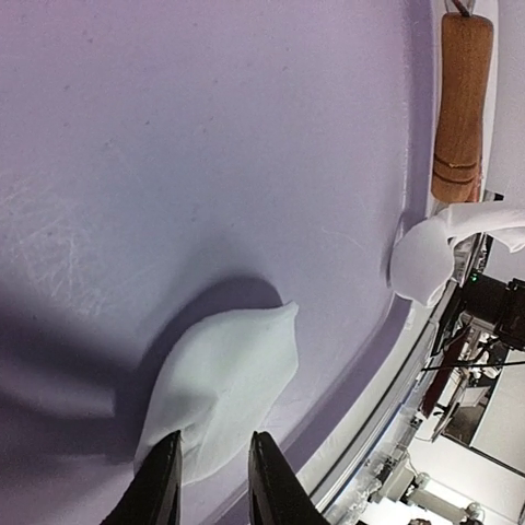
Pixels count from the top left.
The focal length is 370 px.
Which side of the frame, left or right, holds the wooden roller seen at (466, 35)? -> right
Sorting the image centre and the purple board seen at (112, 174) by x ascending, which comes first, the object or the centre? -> the object
